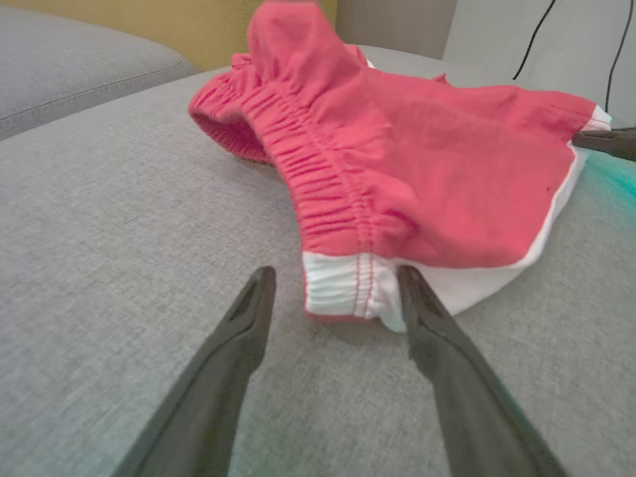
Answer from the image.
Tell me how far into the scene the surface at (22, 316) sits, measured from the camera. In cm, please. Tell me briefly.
Roughly 10.7 centimeters from the viewpoint.
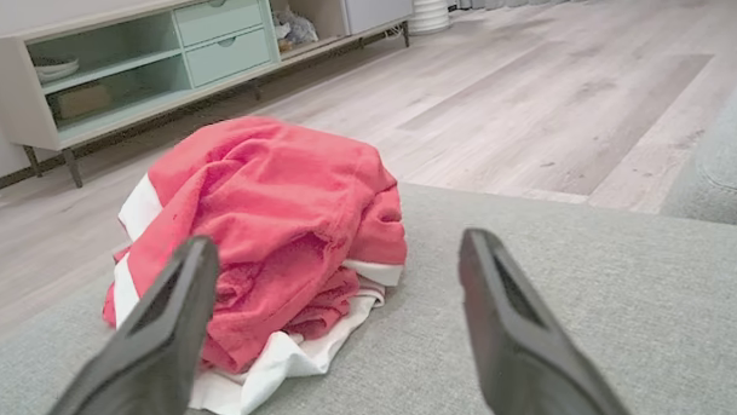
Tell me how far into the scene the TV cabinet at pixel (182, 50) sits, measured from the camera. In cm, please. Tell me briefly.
Roughly 215.7 centimeters from the viewpoint.
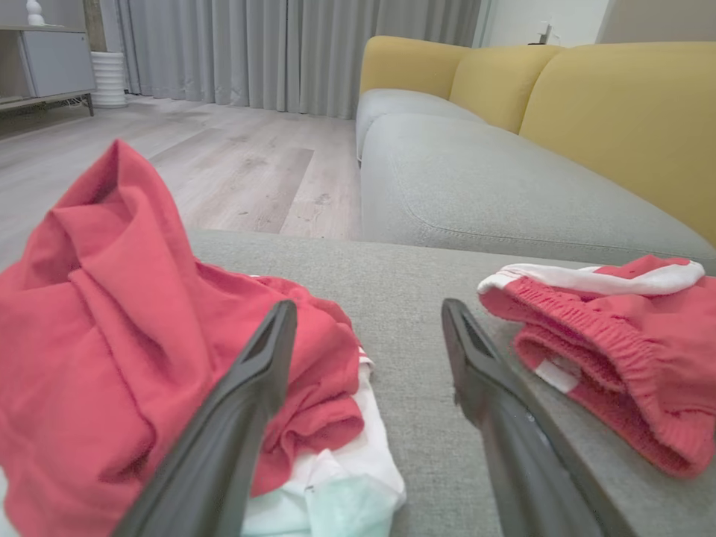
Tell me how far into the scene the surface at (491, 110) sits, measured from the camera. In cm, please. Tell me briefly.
Roughly 171.2 centimeters from the viewpoint.
